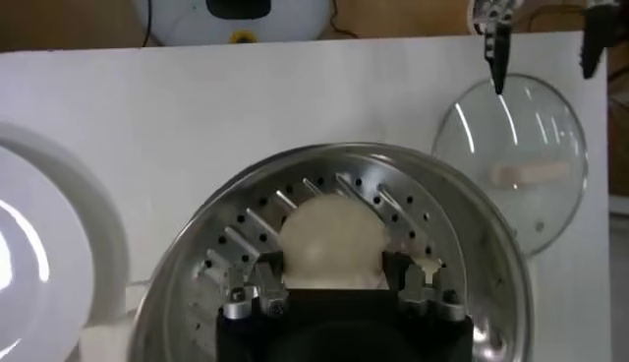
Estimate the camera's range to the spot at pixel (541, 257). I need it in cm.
52.4 centimetres
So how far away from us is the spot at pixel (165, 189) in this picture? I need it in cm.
38.7 centimetres
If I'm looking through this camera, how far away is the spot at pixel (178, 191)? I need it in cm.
39.0 centimetres
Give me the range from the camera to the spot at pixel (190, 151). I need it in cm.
39.1 centimetres
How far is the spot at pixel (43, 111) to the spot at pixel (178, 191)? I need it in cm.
16.5 centimetres
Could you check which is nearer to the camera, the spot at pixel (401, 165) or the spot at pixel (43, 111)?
the spot at pixel (401, 165)
